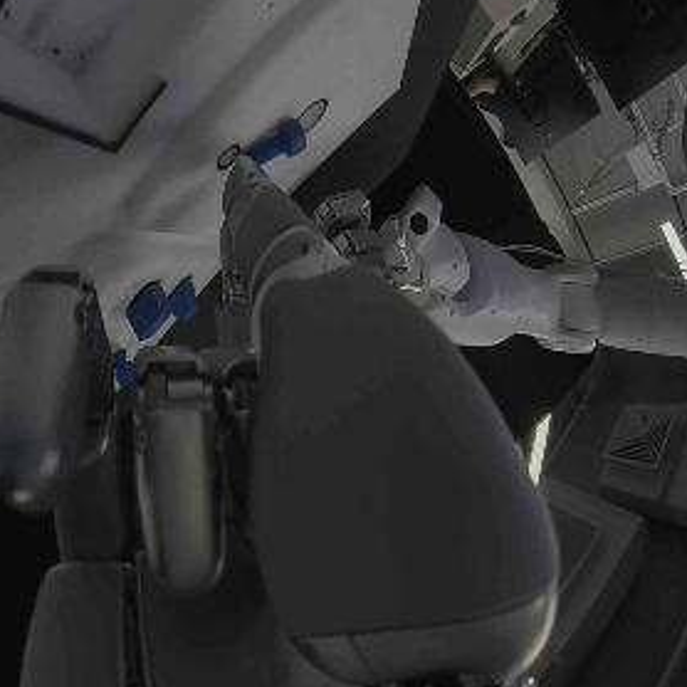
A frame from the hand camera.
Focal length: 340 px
[request] What's nearer the camera in this picture, the blue pin at 278,142 or the spot at pixel 151,137?
[a] the blue pin at 278,142
[b] the spot at pixel 151,137
[reply] [b]
[request] Estimate the distance from the camera to the spot at pixel 394,63.
[a] 0.108 metres
[b] 0.189 metres
[reply] [b]
[request] please estimate depth for the spot at pixel 90,189
[a] 0.081 metres
[b] 0.123 metres
[reply] [a]
[request] is the spot at pixel 554,50 behind the spot at pixel 460,3 depth-wise
[a] Yes
[b] No
[reply] [a]
